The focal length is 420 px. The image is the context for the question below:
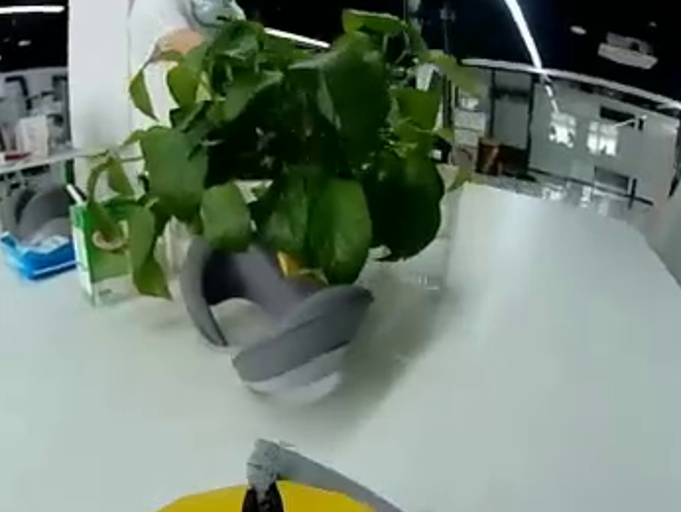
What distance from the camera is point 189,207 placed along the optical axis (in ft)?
1.075

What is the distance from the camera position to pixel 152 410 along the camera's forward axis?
25.2 centimetres

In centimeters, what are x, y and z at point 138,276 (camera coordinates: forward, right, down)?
(33.5, -17.5, 1.6)

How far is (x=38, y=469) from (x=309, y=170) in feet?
0.935

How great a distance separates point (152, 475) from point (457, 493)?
0.180 meters

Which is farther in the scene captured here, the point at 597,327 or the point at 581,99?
the point at 581,99

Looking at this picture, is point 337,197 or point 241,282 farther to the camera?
point 241,282

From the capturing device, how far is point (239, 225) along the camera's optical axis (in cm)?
31.3

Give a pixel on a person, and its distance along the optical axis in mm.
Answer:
(187, 4), 1034 mm

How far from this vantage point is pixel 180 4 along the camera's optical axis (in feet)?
3.307

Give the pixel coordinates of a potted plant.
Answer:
(276, 192)

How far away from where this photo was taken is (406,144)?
15.35 inches

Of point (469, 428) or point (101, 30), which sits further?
point (101, 30)

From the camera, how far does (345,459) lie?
0.232 meters

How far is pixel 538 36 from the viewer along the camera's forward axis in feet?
15.799

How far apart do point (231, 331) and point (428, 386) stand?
6.96 inches

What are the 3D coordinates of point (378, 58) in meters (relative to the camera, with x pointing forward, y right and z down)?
(0.336, 0.038, -0.172)

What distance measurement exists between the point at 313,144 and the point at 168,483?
0.255m

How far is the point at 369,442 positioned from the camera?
24.9 centimetres
